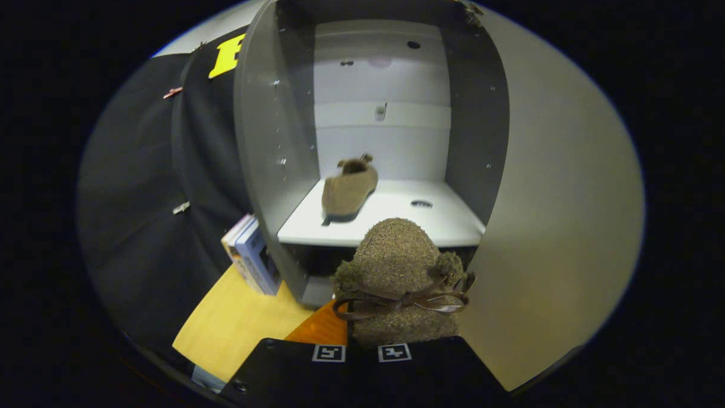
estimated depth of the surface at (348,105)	15.9 in
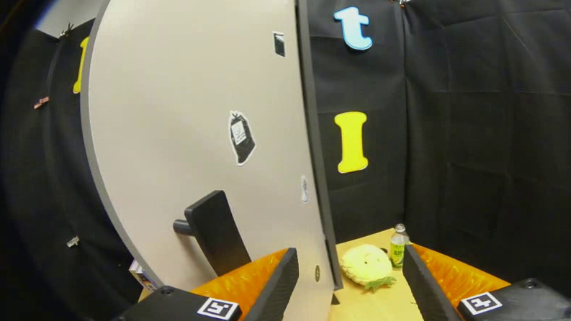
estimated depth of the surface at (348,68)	37.0 in
